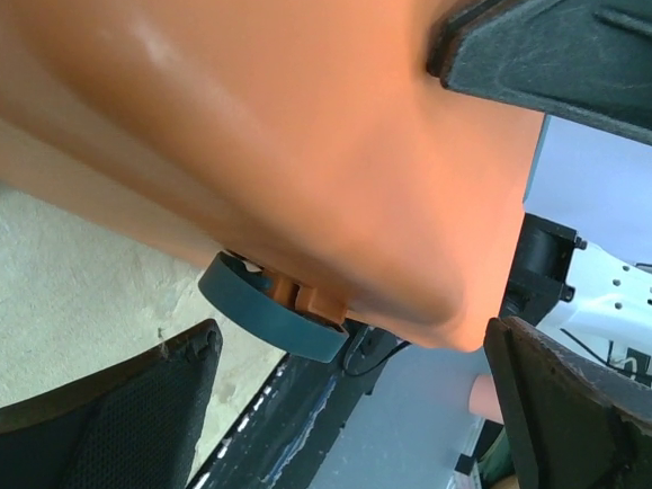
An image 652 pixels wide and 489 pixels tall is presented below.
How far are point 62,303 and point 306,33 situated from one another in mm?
185

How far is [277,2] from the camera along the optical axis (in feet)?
0.224

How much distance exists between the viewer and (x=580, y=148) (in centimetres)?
59.5

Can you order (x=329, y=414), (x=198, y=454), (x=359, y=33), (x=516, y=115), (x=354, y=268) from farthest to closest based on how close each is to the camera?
(x=329, y=414) > (x=198, y=454) > (x=516, y=115) > (x=354, y=268) > (x=359, y=33)

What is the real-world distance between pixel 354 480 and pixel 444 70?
44.1 cm

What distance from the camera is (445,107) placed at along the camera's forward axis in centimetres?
12.0

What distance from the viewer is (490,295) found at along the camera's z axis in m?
0.186

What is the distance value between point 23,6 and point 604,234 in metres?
0.747

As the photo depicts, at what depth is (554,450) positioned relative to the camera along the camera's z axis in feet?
0.341

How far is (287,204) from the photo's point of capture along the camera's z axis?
8.1 centimetres

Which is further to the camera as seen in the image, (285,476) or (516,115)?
(285,476)

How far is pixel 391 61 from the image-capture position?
95mm

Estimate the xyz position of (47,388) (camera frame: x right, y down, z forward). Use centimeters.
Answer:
(-11.5, 6.0, 21.7)

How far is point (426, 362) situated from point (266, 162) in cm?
53.1

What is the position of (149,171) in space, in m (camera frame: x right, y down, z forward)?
(-0.025, -0.010, 0.072)

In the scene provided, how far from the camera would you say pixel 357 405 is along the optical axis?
17.12 inches

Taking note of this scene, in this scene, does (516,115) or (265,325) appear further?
(516,115)

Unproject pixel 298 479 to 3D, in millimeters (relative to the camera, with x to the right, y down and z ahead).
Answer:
(-20, 182, 379)

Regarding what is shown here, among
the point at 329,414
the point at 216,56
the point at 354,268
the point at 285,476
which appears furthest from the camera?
the point at 329,414

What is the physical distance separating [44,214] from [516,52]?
0.604 feet

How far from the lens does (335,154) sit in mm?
86

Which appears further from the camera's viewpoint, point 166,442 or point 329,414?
point 329,414

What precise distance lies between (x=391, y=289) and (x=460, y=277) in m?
0.040
